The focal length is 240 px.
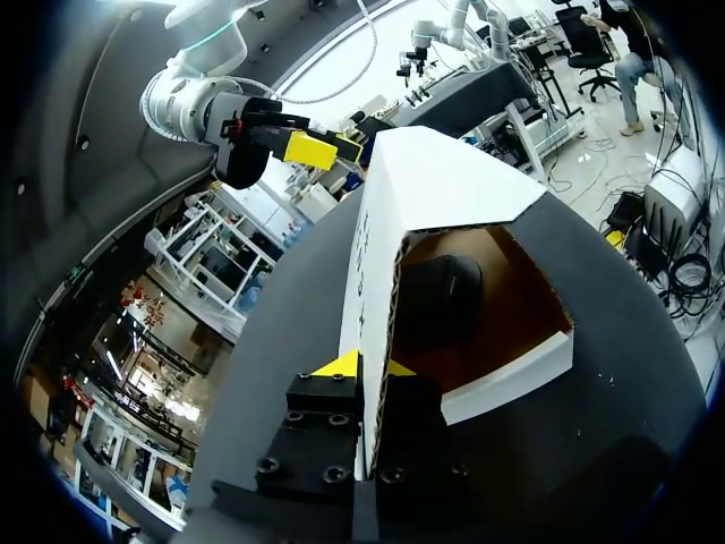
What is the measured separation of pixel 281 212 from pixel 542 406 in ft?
15.987

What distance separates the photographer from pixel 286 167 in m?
4.787

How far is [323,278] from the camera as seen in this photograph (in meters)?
0.388

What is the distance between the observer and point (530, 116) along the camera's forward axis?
1.013 meters

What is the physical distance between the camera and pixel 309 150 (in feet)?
0.555

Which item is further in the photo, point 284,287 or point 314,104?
point 314,104

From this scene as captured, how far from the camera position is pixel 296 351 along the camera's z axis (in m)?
0.291

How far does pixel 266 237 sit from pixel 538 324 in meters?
4.309

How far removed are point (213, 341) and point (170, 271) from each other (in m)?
1.972

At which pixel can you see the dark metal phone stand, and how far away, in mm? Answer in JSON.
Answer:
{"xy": [436, 299], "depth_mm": 159}

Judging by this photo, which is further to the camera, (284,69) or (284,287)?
(284,69)

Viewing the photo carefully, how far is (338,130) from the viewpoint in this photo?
423.1cm

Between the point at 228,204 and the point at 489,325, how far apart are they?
450.8 centimetres

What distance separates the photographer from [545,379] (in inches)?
3.32

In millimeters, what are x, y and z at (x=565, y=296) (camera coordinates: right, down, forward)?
(120, 18, 104)

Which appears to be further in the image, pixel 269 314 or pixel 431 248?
pixel 269 314

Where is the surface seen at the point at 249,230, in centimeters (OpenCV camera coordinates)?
(-202.6, -62.8, 385.1)

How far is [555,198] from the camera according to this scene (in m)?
0.149
